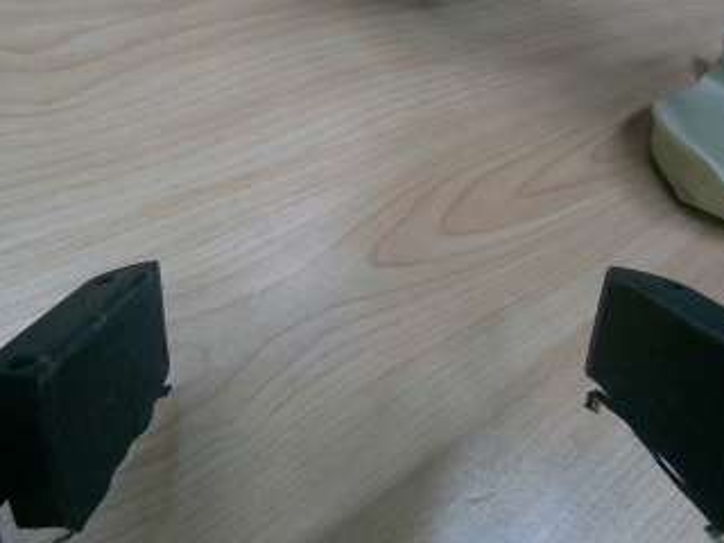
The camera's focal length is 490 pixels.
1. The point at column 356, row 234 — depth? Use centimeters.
14.3
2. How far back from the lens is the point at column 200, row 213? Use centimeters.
13.1
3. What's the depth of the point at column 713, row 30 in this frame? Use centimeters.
32.8
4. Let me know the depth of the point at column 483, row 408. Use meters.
0.122
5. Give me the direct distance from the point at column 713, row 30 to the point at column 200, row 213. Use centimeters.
36.1
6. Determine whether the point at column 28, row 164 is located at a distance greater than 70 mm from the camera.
yes
